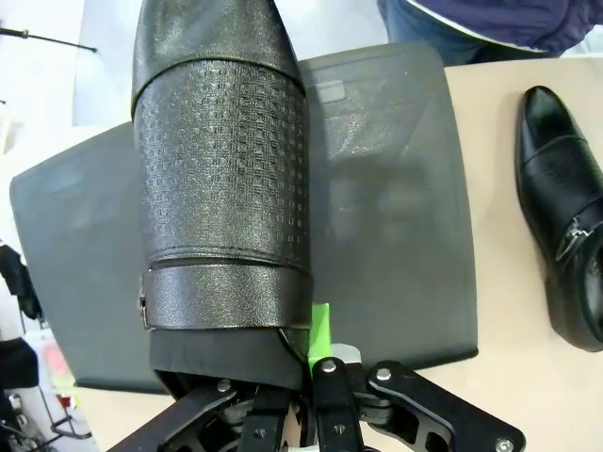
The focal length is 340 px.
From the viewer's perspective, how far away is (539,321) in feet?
0.975

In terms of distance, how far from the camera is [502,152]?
12.04 inches

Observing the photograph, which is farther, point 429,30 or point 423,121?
point 429,30

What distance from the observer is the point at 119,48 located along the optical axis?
1436mm

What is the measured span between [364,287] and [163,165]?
18.1 cm

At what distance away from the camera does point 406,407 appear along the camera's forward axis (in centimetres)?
8.8

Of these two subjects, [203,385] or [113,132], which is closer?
[203,385]

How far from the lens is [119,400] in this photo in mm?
377

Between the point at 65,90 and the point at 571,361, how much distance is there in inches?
92.00

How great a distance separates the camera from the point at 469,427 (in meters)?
0.073

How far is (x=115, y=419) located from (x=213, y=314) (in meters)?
0.441

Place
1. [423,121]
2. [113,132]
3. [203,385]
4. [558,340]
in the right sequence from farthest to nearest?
1. [558,340]
2. [113,132]
3. [423,121]
4. [203,385]

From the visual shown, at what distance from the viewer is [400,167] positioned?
227 mm

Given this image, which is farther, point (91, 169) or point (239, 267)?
point (91, 169)

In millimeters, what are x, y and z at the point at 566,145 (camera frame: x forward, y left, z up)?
(255, -254, 85)

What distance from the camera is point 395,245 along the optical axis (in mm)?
240

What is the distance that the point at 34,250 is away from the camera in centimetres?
28.2

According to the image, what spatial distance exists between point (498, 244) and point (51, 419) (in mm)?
2160

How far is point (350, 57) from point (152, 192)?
172mm

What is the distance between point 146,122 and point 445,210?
0.655 ft

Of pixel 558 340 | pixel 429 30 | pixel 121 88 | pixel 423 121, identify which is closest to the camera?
pixel 423 121

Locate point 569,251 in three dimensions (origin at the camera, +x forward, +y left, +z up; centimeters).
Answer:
(23.4, -22.9, -1.7)

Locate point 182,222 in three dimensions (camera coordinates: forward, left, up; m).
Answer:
(0.106, 0.040, 0.003)
